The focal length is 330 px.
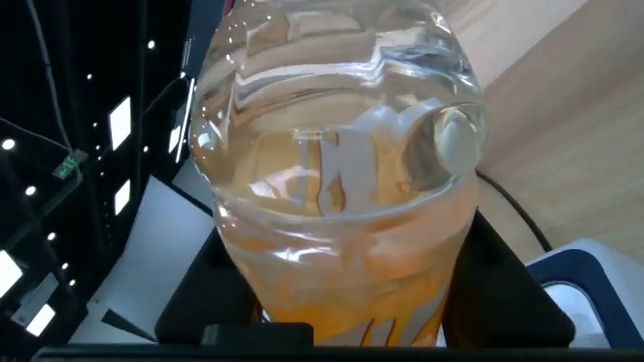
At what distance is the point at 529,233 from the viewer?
281 mm

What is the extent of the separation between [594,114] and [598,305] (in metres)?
0.20

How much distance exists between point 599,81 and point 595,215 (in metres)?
0.13

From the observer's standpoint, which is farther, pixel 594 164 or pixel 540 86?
pixel 540 86

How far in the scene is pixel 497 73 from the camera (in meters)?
0.41

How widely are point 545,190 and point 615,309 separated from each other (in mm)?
172

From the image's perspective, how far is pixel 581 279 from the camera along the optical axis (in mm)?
155

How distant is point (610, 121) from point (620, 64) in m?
0.06

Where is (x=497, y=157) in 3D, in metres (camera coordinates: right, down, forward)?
(0.194, -0.026, 0.365)

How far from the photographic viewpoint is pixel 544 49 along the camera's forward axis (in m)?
0.37

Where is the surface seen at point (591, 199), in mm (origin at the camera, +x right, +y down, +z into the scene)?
(201, 14, 246)

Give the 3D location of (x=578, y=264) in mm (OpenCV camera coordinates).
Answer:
(123, 40, 159)

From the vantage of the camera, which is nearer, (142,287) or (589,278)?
(589,278)

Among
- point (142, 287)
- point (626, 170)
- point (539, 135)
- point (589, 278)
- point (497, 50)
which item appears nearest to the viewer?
point (589, 278)

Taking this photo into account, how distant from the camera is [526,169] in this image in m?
0.32

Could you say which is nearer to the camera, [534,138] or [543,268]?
[543,268]

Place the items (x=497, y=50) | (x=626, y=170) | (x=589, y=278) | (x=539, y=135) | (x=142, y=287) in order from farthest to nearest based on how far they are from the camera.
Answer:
(x=142, y=287), (x=497, y=50), (x=539, y=135), (x=626, y=170), (x=589, y=278)

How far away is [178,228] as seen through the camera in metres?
0.73

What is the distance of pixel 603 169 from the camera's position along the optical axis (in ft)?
0.81

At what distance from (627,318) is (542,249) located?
139mm

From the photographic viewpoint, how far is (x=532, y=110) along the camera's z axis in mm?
348

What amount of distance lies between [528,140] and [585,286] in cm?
22.1

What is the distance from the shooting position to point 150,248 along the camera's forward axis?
74.0 centimetres
